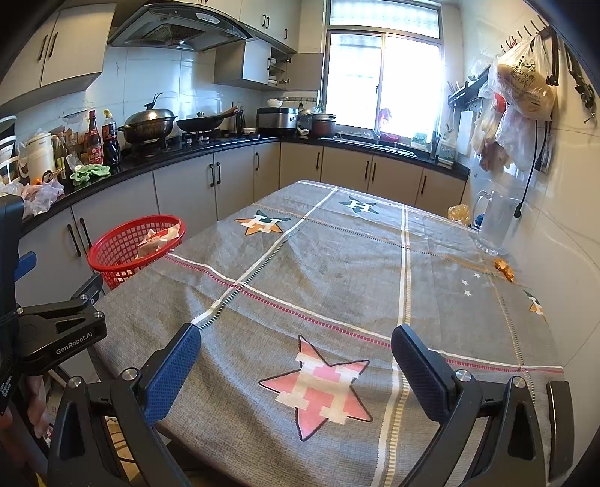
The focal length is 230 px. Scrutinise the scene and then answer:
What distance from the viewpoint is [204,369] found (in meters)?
0.178

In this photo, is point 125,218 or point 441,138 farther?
point 441,138

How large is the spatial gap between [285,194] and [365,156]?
116.6cm

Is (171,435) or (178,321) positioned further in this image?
(178,321)

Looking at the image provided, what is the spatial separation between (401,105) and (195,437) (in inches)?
93.48

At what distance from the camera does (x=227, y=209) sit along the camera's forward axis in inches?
53.70

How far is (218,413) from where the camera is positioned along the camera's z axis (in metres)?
0.146

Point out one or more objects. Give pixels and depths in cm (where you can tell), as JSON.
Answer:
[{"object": "yellow bag", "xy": [459, 213], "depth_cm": 87.1}, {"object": "grey cloth", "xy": [337, 262], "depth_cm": 34.8}, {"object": "glass jug", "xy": [497, 228]}, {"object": "small orange scrap", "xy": [504, 267]}]

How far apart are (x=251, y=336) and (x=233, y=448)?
11.6 centimetres

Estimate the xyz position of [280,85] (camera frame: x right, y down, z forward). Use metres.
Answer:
(-0.154, -1.760, 1.840)

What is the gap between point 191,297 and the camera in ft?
0.825

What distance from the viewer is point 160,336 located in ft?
0.665

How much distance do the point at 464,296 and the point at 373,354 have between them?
215 millimetres

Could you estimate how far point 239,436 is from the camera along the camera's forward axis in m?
0.132

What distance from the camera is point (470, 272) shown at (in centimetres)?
35.2

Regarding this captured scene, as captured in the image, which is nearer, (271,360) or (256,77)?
(271,360)

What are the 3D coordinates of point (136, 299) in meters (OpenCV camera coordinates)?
(-0.204, 0.051, 0.239)

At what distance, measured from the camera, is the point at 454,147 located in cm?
139.0
